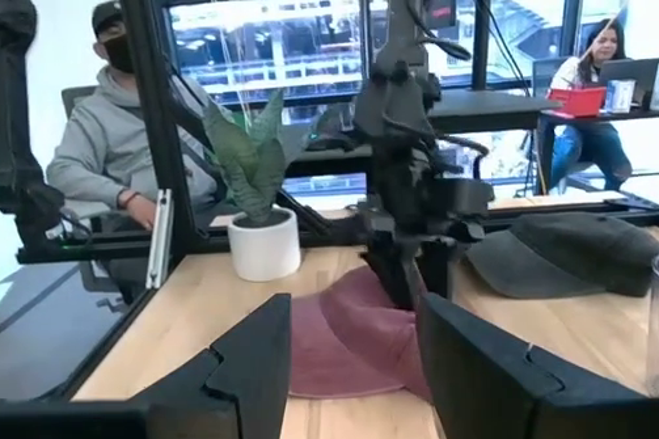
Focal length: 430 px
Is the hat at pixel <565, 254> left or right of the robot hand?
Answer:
Right
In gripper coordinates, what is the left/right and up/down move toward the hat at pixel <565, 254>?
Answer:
Right: 0.260 m, then down: 0.128 m
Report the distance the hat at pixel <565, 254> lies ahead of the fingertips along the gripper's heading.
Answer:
0.338 m
